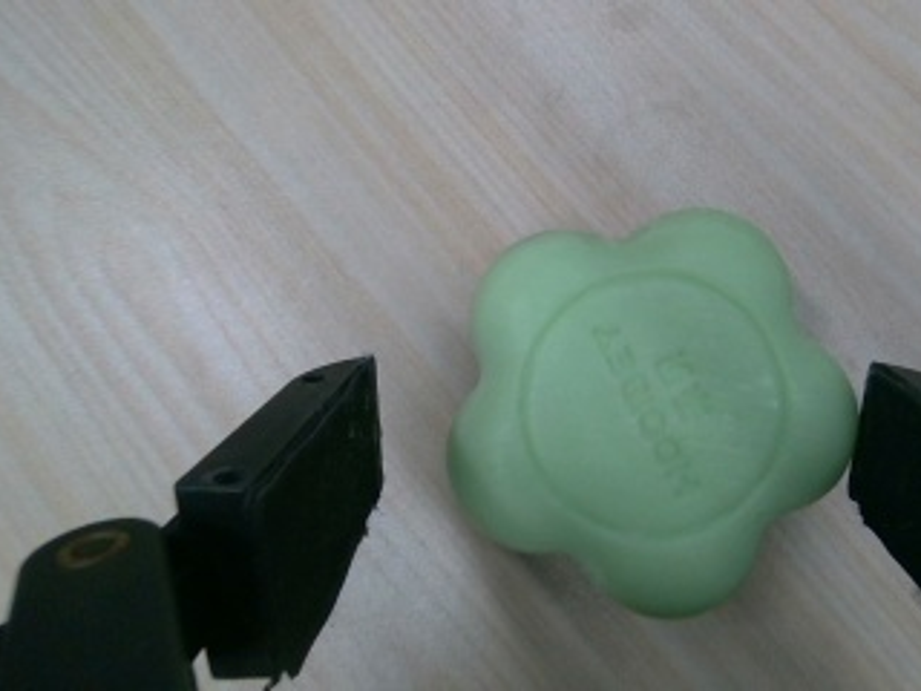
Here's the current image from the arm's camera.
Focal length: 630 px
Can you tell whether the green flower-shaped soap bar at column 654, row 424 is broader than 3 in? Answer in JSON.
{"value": false}
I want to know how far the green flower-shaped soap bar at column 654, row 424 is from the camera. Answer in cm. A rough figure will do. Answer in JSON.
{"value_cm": 9}
